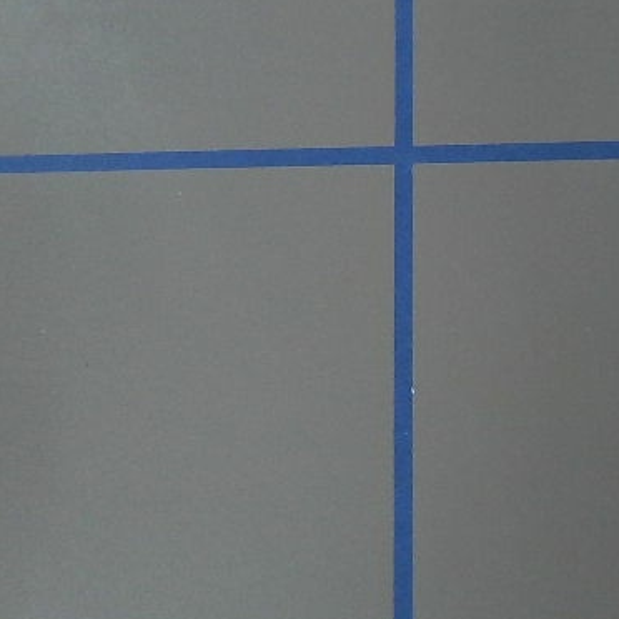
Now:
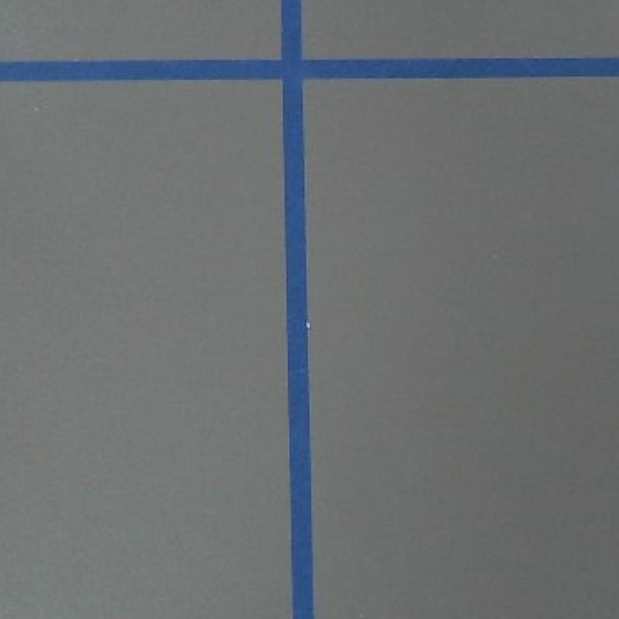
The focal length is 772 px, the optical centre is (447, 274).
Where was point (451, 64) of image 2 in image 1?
[550, 148]
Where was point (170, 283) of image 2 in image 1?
[291, 350]
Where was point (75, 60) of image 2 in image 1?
[214, 150]
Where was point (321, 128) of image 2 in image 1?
[429, 209]
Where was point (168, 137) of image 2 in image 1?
[292, 217]
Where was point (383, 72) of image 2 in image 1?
[486, 156]
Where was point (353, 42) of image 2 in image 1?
[459, 129]
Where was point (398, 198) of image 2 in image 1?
[498, 274]
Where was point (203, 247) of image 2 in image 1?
[321, 317]
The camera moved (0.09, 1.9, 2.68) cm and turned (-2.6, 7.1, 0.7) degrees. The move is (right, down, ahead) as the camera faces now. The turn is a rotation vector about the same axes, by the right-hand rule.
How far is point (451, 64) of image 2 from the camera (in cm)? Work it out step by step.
Match in image 1: (550, 148)
Lens distortion: small
With the camera's turn undone = (550, 148) rotated by (2.6, -7.1, -0.7) degrees = (452, 112)
Shift in y = 112 - 64 = 48 px
Pixels from centre = 112 - 274 = -162 px
Depth = (focal length × move down - pixels from centre × move ahead) / shift = (772 × 1.9 - (-162) × 2.68) / 48 = (1466.8 - (-434.16)) / 48 = 1900.96 / 48 = 39.6 cm
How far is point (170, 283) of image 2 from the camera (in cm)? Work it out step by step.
Match in image 1: (291, 350)
Lens distortion: small
With the camera's turn undone = (291, 350) rotated by (2.6, -7.1, -0.7) degrees = (190, 319)
Shift in y = 319 - 283 = 36 px
Pixels from centre = 319 - 274 = 45 px
Depth = (focal length × move down - pixels from centre × move ahead) / shift = (772 × 1.9 - 45 × 2.68) / 36 = (1466.8 - 120.6) / 36 = 1346.2 / 36 = 37.4 cm
